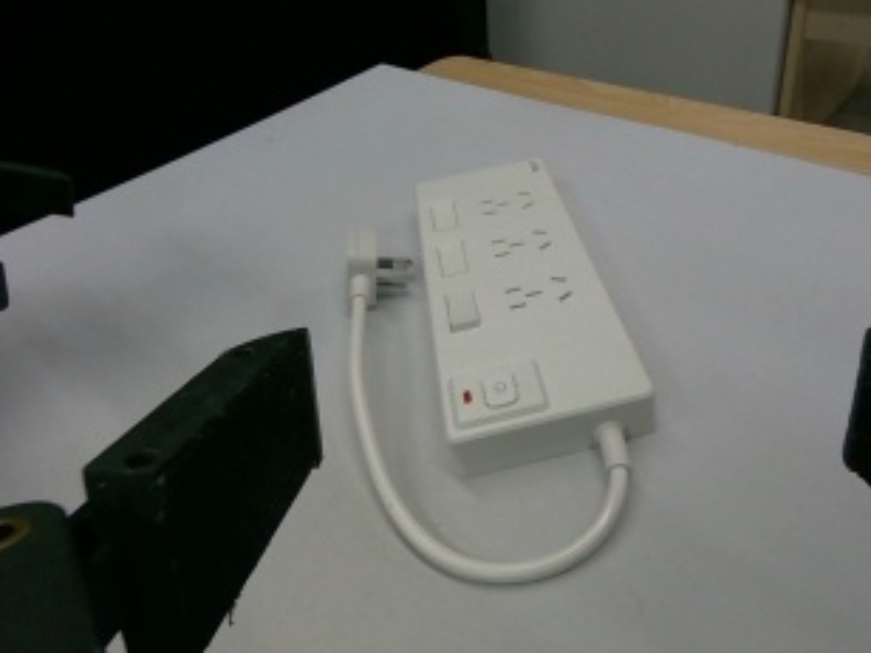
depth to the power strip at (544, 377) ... 25.8cm.
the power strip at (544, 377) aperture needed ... 8.4cm.
